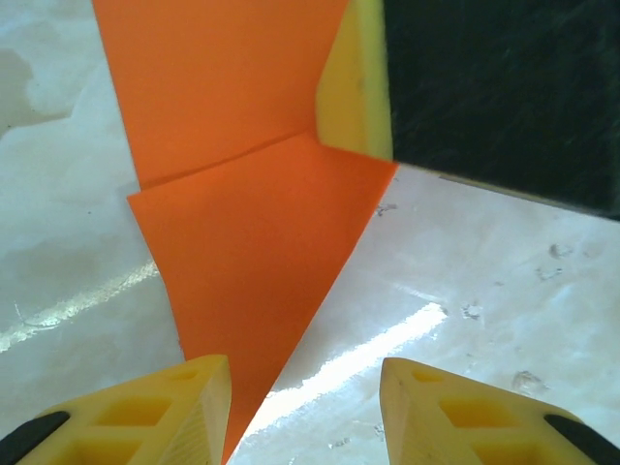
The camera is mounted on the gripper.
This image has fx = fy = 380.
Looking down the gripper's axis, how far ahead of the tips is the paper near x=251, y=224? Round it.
About 0.05 meters, forward only.

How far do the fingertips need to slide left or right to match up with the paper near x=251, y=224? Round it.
It comes to 0.02 meters to the left.

